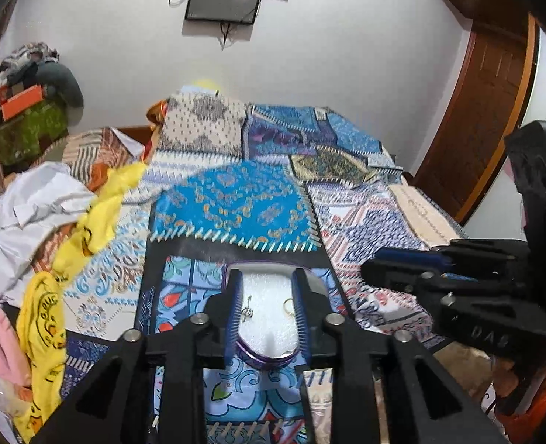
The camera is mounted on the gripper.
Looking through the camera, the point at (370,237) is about 0.277 meters away.
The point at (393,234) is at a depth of 0.270 meters.
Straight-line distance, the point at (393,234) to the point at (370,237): 0.032 meters.
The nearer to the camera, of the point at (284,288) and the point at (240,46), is the point at (284,288).
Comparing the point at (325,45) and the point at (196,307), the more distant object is the point at (325,45).
